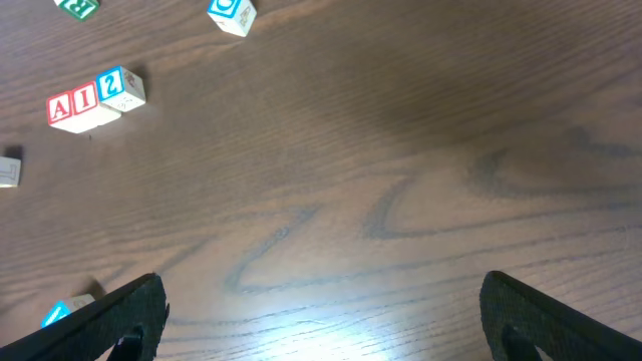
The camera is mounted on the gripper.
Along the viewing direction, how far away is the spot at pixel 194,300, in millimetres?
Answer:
297
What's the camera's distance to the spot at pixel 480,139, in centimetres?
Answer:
26.4
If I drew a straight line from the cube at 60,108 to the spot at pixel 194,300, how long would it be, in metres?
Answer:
0.231
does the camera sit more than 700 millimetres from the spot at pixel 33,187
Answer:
No
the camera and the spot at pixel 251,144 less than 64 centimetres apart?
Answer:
Yes
